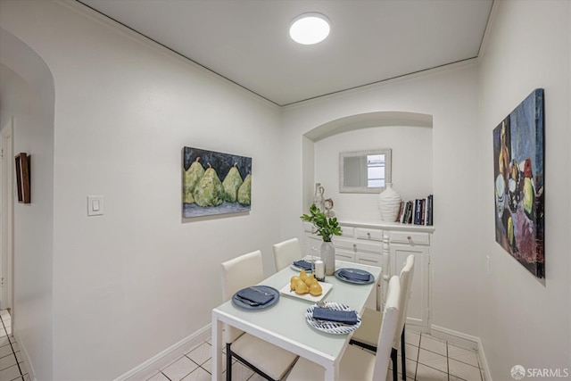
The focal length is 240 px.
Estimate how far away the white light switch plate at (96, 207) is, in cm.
149.7
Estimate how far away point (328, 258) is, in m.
1.79
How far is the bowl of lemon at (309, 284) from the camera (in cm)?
147.9
